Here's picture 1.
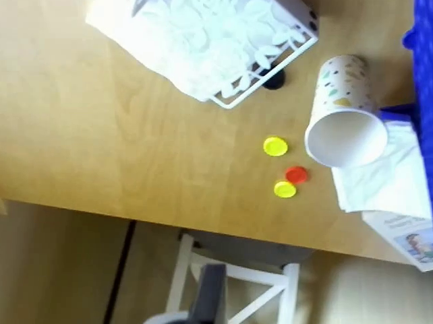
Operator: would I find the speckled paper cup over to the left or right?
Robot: Right.
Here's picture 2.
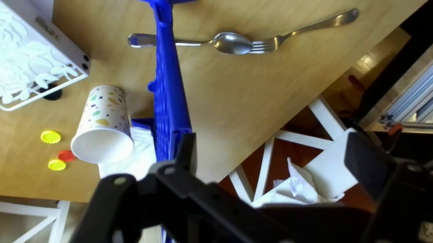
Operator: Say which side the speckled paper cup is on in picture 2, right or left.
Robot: Left.
